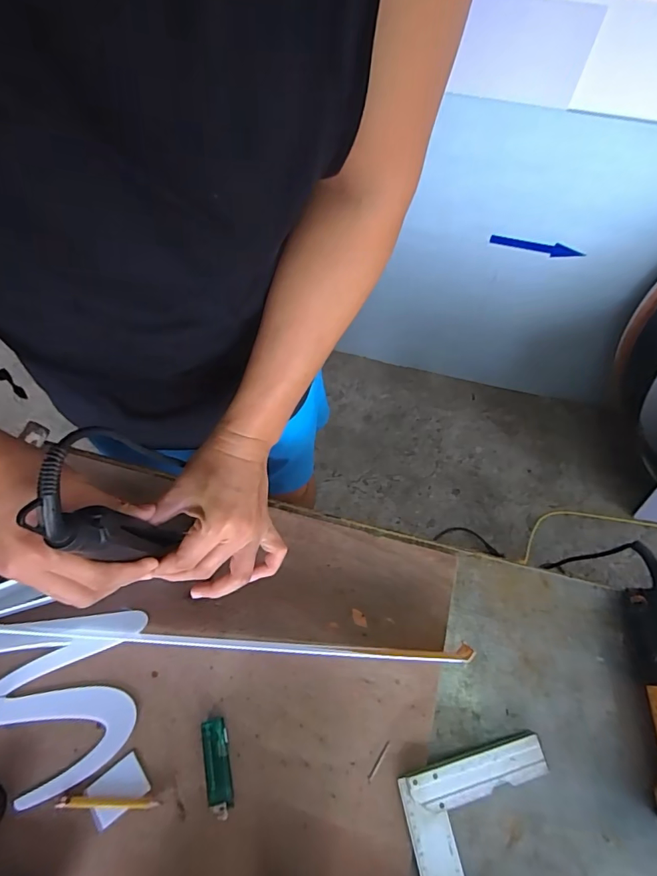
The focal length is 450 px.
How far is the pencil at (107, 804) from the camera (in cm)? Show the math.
Edges: (58, 801), (159, 804)
Actual span across the line of sight ≈ 9.6 cm
Apparent span = √((159 - 58)² + (804 - 801)²) = 101 px
Depth = focal length × actual span / apparent span = 450 × 9.6 / 101 = 42.8 cm
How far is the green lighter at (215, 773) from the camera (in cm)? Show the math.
Edges: (212, 716), (222, 819)
Actual span across the line of sight ≈ 10.2 cm
Apparent span = √((222 - 212)² + (819 - 716)²) = 103 px
Depth = focal length × actual span / apparent span = 450 × 10.2 / 103 = 44.6 cm
